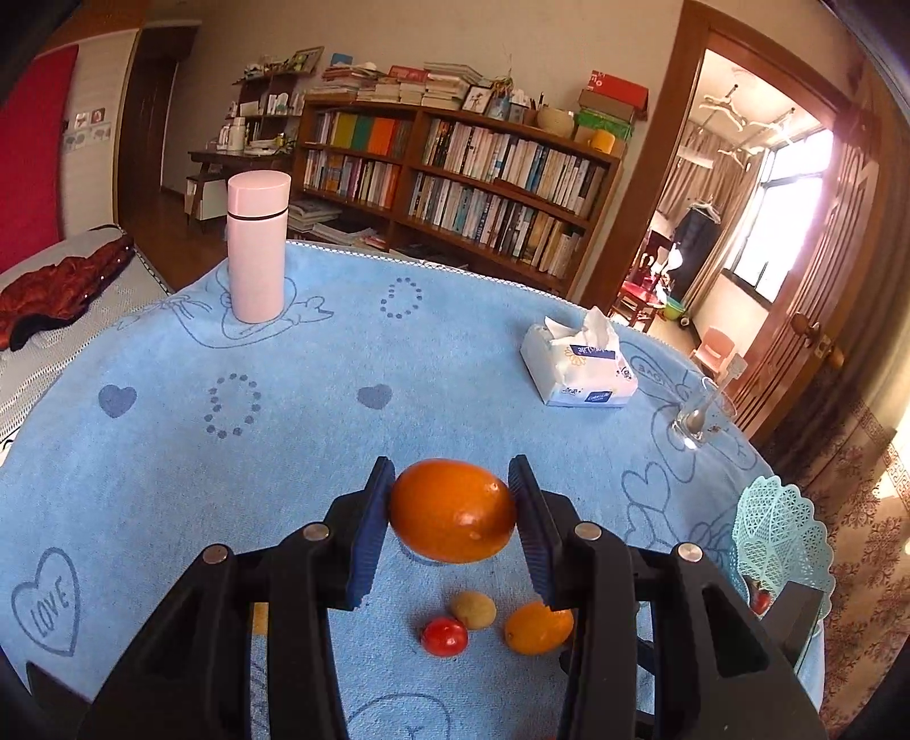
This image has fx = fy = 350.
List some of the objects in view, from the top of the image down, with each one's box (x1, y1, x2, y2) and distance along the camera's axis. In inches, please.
- wooden bookshelf: [292, 97, 620, 296], 58.7 in
- book: [350, 116, 374, 151], 54.6 in
- book: [367, 118, 395, 155], 54.2 in
- book: [576, 166, 605, 219], 41.9 in
- pink thermos bottle: [227, 170, 291, 323], 9.9 in
- tissue box: [520, 319, 638, 408], 13.7 in
- pink plastic chair: [690, 326, 734, 377], 92.2 in
- clear drinking glass: [671, 377, 737, 449], 13.9 in
- brown round fruit: [449, 591, 497, 630], 6.9 in
- red cherry tomato: [420, 617, 468, 657], 6.1 in

